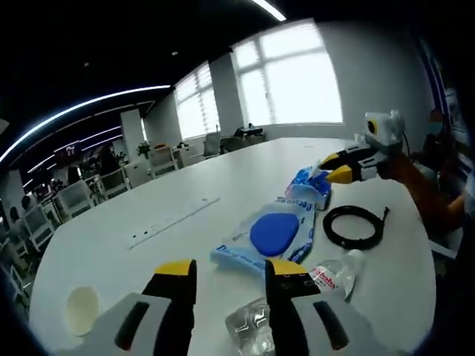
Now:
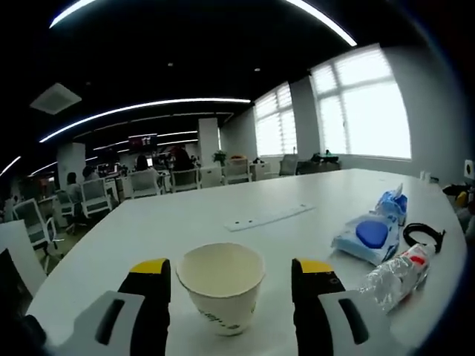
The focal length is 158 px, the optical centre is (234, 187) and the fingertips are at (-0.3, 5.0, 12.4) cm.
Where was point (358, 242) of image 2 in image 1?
[247, 253]
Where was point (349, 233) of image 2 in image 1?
[240, 238]
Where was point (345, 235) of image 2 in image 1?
[232, 243]
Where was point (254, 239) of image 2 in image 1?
[145, 254]
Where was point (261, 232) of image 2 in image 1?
[153, 244]
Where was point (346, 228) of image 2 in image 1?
[237, 231]
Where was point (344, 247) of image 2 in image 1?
[225, 263]
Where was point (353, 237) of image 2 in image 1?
[245, 244]
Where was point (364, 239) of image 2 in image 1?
[258, 245]
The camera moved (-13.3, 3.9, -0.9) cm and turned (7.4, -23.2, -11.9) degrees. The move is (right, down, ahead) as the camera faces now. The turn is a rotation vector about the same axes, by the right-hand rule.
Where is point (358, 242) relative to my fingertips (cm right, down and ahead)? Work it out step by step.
Same point in image 1: (247, 253)
Lens distortion: too large to triangulate
Estimated depth ≈ 19.4 cm
Right of the camera ≈ 21.3 cm
Down from the camera ≈ 9.4 cm
From the fingertips = (right, down, depth) - fingertips = (21.3, 9.4, 19.4) - (-0.3, 5.0, 12.4) = (21.6, 4.4, 7.0) cm
Would the fingertips close on that exact spot? no
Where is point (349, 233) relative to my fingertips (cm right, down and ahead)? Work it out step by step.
Same point in image 1: (240, 238)
Lens distortion: too large to triangulate
Estimated depth ≈ 23.4 cm
Right of the camera ≈ 22.0 cm
Down from the camera ≈ 8.8 cm
From the fingertips = (right, down, depth) - fingertips = (22.0, 8.8, 23.4) - (-0.3, 5.0, 12.4) = (22.3, 3.8, 11.0) cm
Would the fingertips close on that exact spot? no
